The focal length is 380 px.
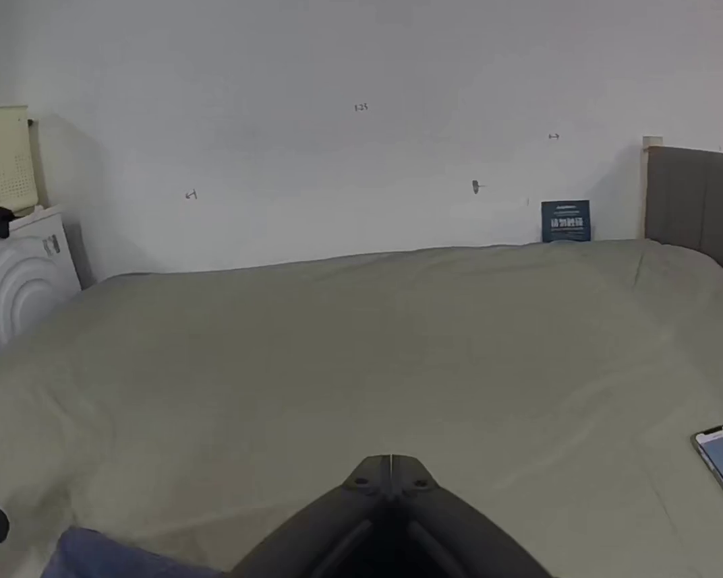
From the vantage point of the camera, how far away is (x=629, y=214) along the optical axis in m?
1.105

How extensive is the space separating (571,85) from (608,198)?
40.2cm

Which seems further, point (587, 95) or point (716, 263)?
point (587, 95)

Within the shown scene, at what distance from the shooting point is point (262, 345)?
0.685 meters

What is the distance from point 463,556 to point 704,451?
1.490 feet

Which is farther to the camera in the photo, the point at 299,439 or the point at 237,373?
the point at 237,373

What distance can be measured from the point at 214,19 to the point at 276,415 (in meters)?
1.284

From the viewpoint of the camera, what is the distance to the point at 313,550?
6.6cm

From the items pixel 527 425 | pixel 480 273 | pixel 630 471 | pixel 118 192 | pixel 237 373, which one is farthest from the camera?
pixel 118 192

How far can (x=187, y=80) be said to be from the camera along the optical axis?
1.134 metres

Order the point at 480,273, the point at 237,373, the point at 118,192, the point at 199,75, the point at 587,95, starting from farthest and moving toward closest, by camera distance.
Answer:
the point at 118,192 → the point at 199,75 → the point at 587,95 → the point at 480,273 → the point at 237,373

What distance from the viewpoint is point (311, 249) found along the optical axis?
1.295 m

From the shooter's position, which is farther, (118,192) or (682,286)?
(118,192)

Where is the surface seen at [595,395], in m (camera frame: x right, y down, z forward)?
(0.305, 0.141, 0.428)

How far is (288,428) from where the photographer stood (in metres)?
0.466

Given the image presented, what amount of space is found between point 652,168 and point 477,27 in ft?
2.322

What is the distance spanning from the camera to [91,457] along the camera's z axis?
419mm

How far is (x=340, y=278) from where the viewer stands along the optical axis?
981 millimetres

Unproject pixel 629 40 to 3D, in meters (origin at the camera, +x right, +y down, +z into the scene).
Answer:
(0.879, -0.850, 0.893)

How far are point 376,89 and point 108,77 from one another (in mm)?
1062

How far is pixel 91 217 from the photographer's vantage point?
1361 millimetres

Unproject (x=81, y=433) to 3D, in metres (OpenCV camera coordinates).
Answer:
(-0.435, 0.218, 0.465)

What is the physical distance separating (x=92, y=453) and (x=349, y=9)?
1.292m
